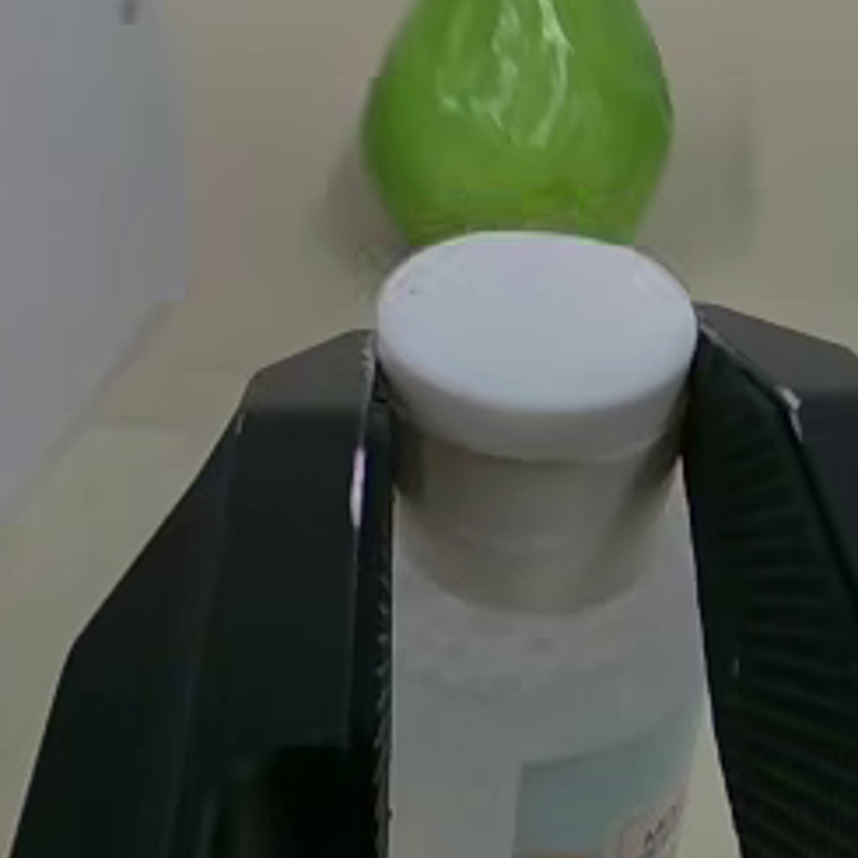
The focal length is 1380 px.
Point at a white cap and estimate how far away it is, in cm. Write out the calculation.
Position in the image: (530, 348)
Opposite edges: (379, 346), (695, 346)
Apparent size = 695 - 379 = 316 px
Physical size ≈ 2.1 cm
Distance = focal length · physical size / apparent size = 1380 · 2.1 / 316 = 9.2 cm
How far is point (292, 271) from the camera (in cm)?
31.6
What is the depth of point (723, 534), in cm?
8.5
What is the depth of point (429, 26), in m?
0.289
